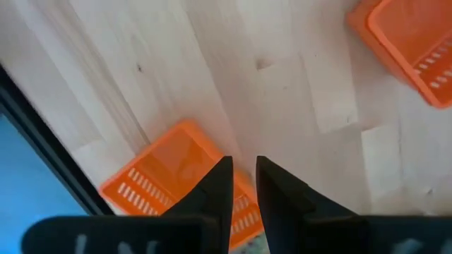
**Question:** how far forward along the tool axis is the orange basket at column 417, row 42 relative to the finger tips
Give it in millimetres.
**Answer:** 140 mm.

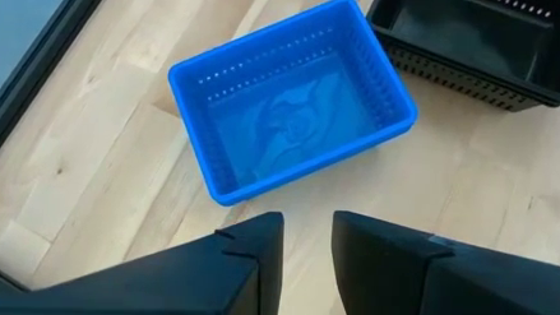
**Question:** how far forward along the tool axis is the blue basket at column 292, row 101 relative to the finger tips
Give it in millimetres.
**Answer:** 266 mm.

